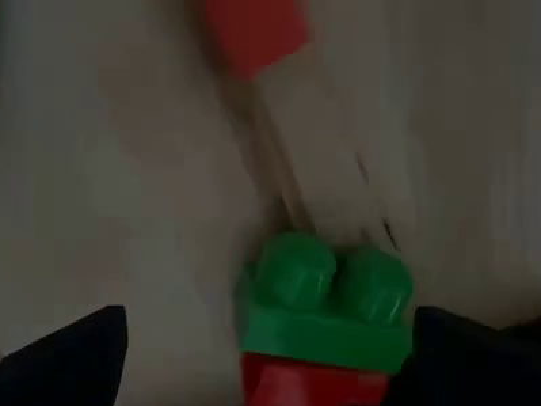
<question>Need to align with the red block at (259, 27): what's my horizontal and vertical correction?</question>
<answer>Correction is 0.003 metres left and 0.069 metres up.</answer>
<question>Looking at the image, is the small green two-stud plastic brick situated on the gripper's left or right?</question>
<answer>Easy: right.</answer>
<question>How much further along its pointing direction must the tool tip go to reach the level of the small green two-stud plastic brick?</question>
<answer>Roughly 0.045 metres ahead of the tips.</answer>
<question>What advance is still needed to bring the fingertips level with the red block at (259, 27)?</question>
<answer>0.039 metres from the fingertips.</answer>
